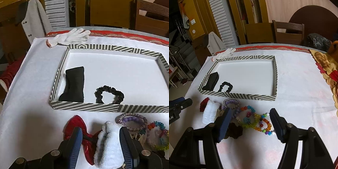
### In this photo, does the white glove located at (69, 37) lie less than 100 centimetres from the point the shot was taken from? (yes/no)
yes

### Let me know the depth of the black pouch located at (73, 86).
around 26.9 centimetres

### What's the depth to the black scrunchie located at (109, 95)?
around 29.1 centimetres

